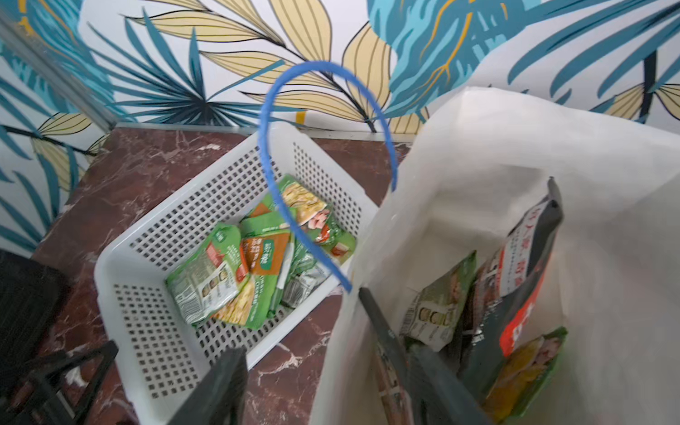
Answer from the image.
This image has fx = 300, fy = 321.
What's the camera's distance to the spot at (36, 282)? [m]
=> About 0.469 meters from the camera.
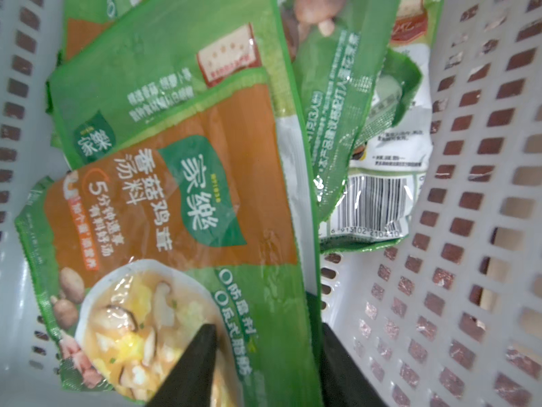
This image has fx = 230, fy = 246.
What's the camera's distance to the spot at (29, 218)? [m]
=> About 0.104 meters from the camera.
